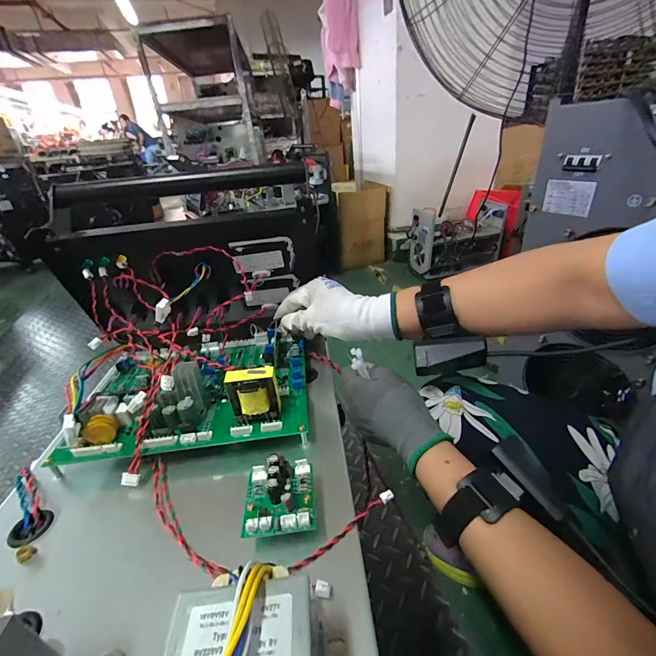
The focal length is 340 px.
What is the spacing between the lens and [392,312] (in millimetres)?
378

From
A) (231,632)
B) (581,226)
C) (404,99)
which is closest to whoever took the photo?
(231,632)

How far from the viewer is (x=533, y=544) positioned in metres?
0.236

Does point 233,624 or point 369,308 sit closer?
point 233,624

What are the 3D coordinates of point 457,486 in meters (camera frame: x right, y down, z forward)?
(0.105, 0.128, 0.276)

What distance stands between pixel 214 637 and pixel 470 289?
1.067 feet

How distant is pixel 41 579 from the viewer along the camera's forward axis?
0.249 metres

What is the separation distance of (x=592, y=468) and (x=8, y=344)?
6.857 ft

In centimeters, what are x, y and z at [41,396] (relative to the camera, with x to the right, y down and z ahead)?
(-97.0, 23.2, 115.3)

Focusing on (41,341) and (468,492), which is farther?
(41,341)

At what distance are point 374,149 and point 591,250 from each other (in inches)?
78.77

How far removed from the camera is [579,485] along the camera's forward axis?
334mm

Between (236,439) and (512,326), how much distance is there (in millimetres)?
287

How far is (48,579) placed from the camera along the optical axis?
25.0cm

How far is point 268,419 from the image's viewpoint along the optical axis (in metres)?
0.329

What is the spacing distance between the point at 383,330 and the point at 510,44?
88.7cm

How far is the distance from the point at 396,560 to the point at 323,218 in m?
1.569

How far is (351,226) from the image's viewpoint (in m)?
1.872

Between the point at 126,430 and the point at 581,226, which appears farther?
the point at 581,226

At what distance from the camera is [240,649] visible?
0.501ft

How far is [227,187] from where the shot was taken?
435mm

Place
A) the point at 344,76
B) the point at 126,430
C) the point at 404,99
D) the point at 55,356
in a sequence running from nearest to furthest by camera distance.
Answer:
1. the point at 126,430
2. the point at 55,356
3. the point at 404,99
4. the point at 344,76

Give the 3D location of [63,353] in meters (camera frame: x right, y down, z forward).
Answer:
(-1.106, 0.106, 1.422)
